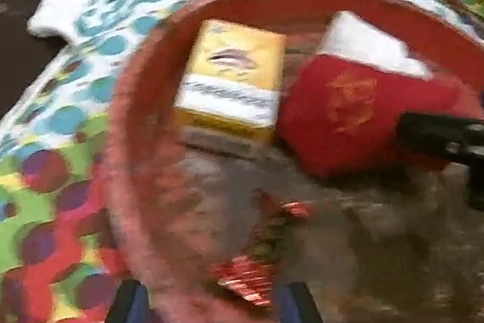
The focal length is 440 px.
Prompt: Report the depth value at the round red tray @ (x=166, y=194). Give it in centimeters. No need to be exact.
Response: 23

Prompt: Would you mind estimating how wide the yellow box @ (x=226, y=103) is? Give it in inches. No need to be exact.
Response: 2

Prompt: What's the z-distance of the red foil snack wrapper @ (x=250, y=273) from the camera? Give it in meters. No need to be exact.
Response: 0.19

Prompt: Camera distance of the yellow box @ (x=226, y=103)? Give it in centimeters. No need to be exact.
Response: 24

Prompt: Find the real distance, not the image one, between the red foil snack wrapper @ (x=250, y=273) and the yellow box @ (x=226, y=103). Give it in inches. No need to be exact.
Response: 4

